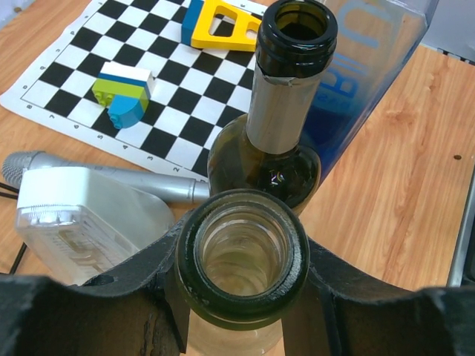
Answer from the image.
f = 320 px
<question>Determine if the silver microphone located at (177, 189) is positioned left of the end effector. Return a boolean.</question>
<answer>true</answer>
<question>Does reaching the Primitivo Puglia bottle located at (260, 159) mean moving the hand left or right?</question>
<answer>right</answer>
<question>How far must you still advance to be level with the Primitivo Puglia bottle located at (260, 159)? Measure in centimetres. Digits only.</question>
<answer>3.7</answer>
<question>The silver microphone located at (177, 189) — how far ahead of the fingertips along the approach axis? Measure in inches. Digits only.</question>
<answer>5.6</answer>
